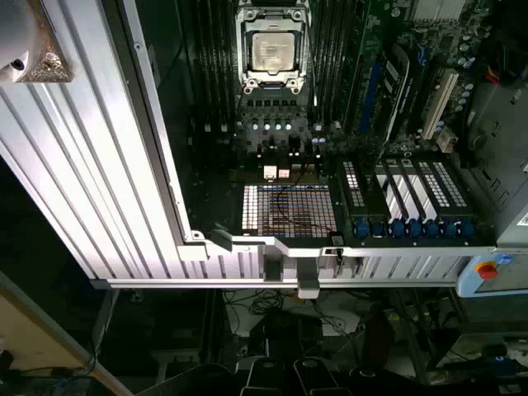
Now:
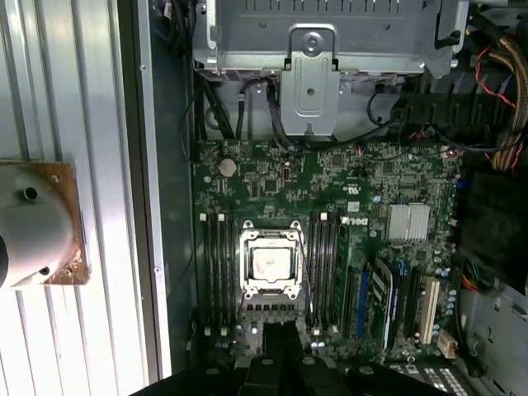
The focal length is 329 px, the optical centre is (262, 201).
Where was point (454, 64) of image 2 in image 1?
out of view
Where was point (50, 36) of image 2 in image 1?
out of view
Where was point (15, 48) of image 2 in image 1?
out of view
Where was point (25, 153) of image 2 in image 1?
out of view
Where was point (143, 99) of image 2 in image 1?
out of view
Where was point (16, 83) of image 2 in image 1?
out of view
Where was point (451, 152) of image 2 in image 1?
out of view
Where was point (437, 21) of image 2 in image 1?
out of view
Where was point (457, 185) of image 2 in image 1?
out of view
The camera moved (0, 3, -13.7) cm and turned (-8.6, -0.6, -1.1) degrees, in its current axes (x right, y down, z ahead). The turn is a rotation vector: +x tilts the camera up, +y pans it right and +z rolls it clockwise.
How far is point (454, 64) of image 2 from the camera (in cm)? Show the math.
Match in image 1: out of view, so can't triangulate
Depth by eye: about 21.7 cm
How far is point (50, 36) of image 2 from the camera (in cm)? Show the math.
Match in image 1: out of view, so can't triangulate
Depth by eye: about 35.9 cm
